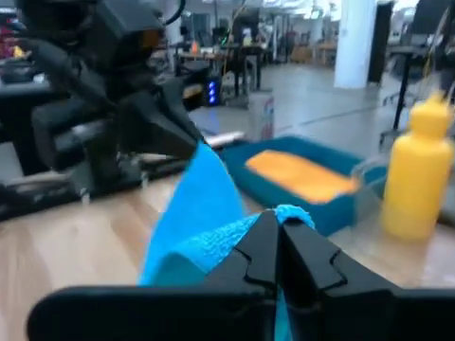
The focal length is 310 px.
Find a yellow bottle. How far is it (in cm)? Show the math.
Pixel: (423, 148)
Edges: (407, 239), (433, 95)
Apparent span = √((433 − 407)² + (239 − 95)²) = 146 px
Actual span ≈ 19.4 cm
Distance = focal length × actual span ÷ apparent span = 310 × 19.4 ÷ 146 = 41.2 cm
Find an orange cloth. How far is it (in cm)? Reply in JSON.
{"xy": [304, 178], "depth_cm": 55.1}
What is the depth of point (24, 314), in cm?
32.0
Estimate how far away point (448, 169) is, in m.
0.39
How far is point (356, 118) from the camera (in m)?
4.26
